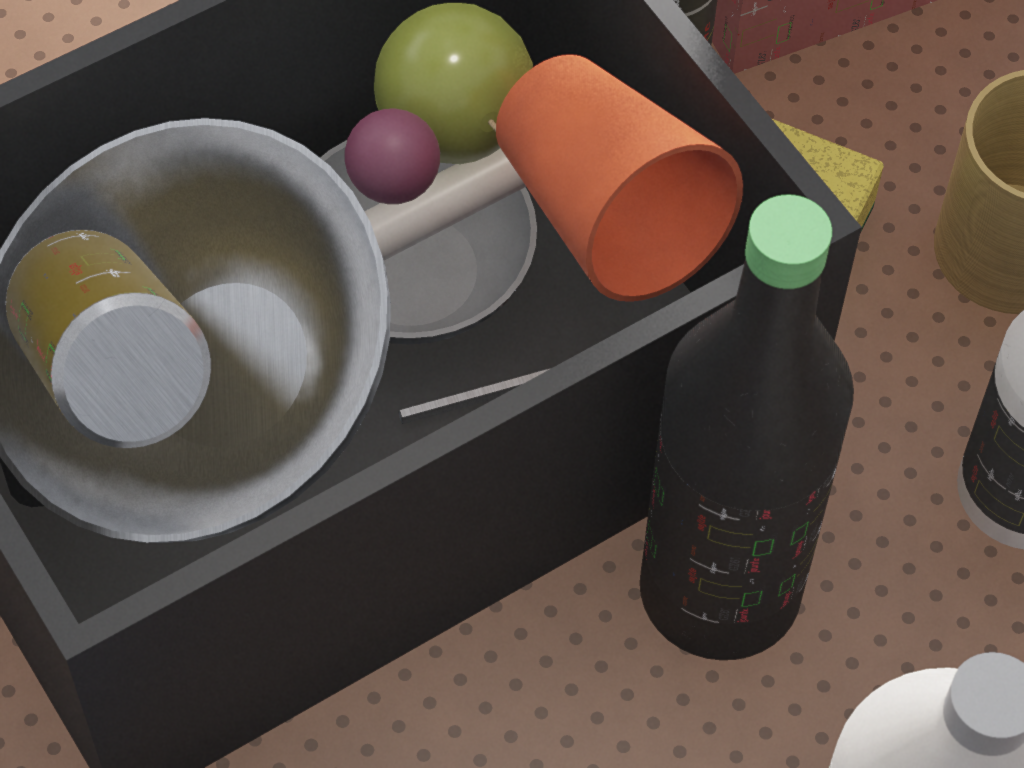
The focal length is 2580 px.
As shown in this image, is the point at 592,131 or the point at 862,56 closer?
the point at 592,131

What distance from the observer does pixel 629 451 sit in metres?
1.149

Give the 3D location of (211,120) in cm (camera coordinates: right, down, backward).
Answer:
(-13.2, -11.6, -113.8)

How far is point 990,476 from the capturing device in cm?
118.3

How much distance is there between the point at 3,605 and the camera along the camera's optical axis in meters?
1.145

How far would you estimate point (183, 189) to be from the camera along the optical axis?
117.2 cm

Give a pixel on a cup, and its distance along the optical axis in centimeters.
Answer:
(596, 154), 109.9 centimeters

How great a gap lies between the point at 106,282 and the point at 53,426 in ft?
0.374

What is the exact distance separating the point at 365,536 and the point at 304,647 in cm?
7.9

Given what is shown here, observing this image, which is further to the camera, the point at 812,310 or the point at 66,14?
the point at 66,14

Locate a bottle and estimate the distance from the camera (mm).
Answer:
(748, 448), 1019 mm

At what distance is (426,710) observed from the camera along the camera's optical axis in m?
1.171

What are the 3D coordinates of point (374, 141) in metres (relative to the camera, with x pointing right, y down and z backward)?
(-0.060, -0.107, -1.137)

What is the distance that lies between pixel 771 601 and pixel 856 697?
7.4 centimetres

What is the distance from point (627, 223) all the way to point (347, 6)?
0.573ft

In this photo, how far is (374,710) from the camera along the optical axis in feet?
3.842

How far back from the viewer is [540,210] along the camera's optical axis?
1305 mm

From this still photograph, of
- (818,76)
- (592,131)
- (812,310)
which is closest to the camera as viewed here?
(812,310)

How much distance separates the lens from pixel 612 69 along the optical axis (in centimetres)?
123.4
